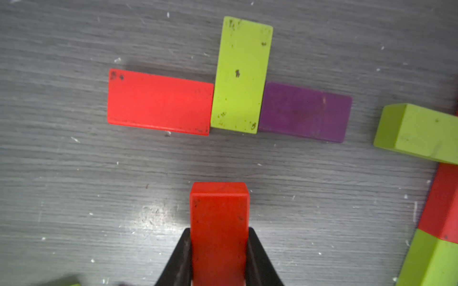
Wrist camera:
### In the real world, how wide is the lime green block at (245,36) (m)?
0.029 m

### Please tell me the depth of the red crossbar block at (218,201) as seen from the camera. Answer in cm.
7.8 cm

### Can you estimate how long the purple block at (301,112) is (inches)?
2.2 in

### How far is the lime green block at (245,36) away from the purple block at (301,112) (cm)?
5.4 cm

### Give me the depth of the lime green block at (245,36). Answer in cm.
9.2 cm

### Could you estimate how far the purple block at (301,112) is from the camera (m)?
0.100 m

